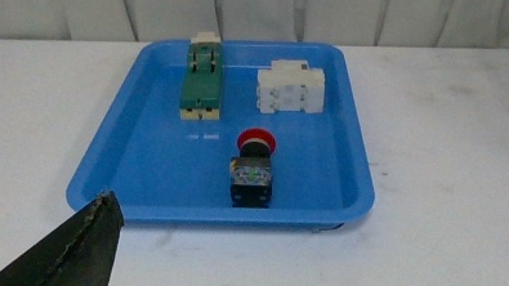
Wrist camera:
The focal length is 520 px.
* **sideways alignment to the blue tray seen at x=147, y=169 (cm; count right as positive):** -13.3
